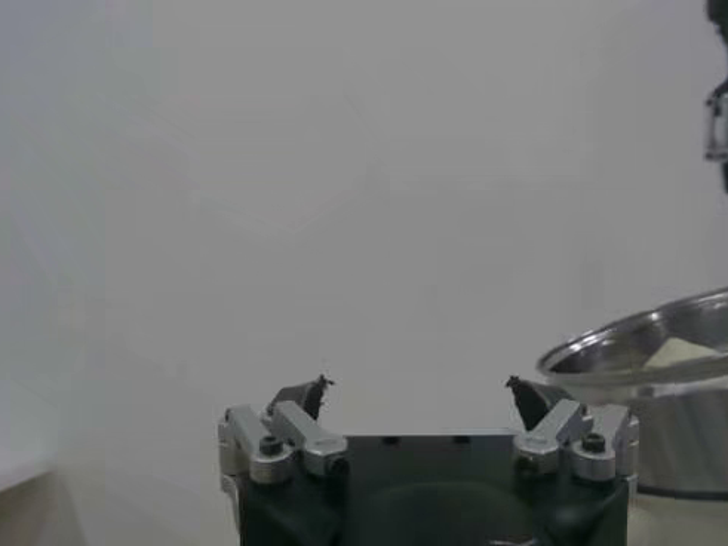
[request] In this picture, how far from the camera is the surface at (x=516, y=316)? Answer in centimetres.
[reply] 58.5 centimetres
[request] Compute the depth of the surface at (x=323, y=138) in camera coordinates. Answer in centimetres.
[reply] 60.9 centimetres
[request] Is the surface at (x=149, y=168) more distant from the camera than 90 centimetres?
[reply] No
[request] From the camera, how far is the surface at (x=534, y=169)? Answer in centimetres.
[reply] 58.2 centimetres
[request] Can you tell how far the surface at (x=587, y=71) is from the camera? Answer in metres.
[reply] 0.574 metres
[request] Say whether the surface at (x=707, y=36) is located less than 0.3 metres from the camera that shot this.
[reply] No
